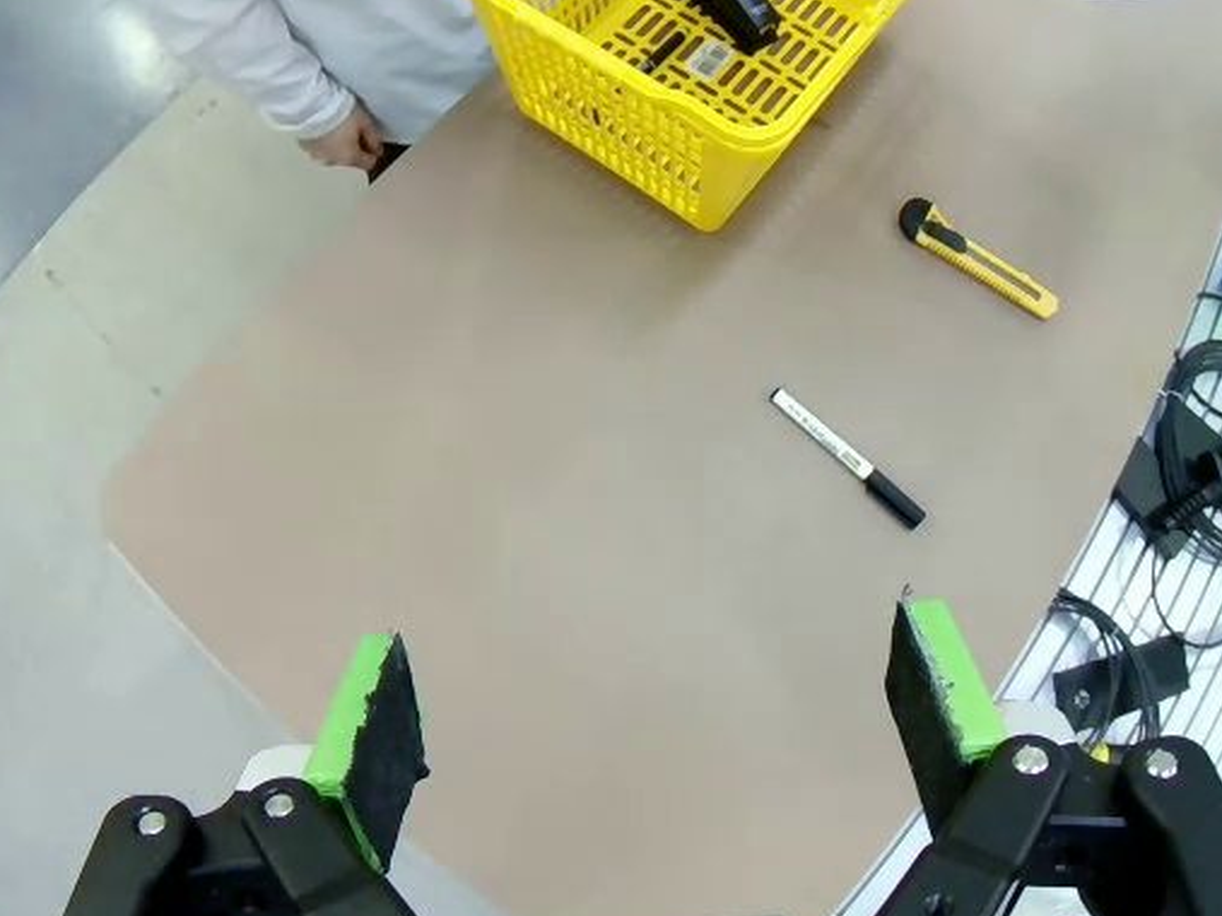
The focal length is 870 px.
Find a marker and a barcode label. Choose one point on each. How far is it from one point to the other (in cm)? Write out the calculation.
Marker: pixel (825, 437), depth ≈ 58.6 cm
Barcode label: pixel (714, 56), depth ≈ 68.4 cm
Difference in the image plane ≈ 31.2 cm
Depth difference = 68.4 - 58.6 = 9.8 cm
Straight-line distance = √(difference in the image plane² + depth difference²) = √(31.2² + 9.8²) = 32.7 cm
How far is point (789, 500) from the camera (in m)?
0.580
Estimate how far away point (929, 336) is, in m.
0.616
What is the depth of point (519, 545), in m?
0.572
